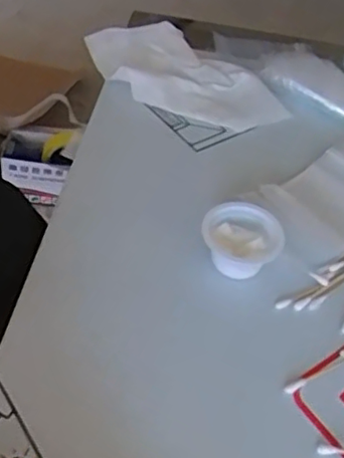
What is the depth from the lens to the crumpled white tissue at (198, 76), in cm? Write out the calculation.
Edges: (103, 29), (264, 125)
Real size across the line of sight ≈ 17.5 cm
Size in pixels = √((264 − 103)² + (125 − 29)²) = 187 px
Focal length ≈ 620 px
Distance from the camera = focal length × real size / size in pixels = 620 × 17.5 / 187 = 58.0 cm
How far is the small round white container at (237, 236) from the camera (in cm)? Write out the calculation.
Edges: (202, 237), (284, 237)
Real size across the line of sight ≈ 5.7 cm
Size in pixels = 284 − 202 = 82 px
Distance from the camera = focal length × real size / size in pixels = 620 × 5.7 / 82 = 43.1 cm
